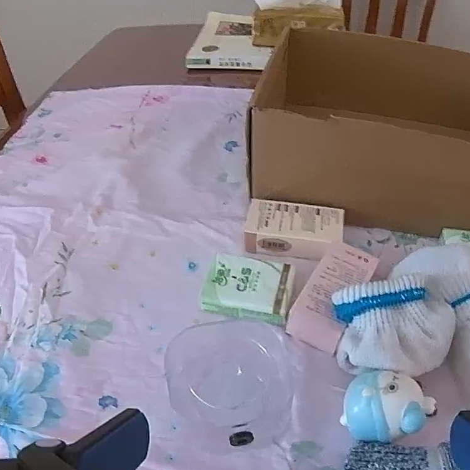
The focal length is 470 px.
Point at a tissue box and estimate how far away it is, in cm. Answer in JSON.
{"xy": [269, 21], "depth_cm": 57.3}
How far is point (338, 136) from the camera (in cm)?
32.8
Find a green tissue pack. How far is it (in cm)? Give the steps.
Location: (241, 286)
Edge pixels: (205, 279), (290, 296)
Apparent size = sqrt((290 - 205)**2 + (296 - 279)**2) = 87 px
Actual size ~ 6.4 cm
Distance = focal length * actual size / apparent size = 470 * 6.4 / 87 = 34.6 cm
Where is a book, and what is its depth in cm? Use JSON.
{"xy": [224, 44], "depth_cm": 61.1}
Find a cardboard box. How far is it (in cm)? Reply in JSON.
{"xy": [411, 136], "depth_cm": 31.8}
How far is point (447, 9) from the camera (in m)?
1.20
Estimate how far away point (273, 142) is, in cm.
34.3
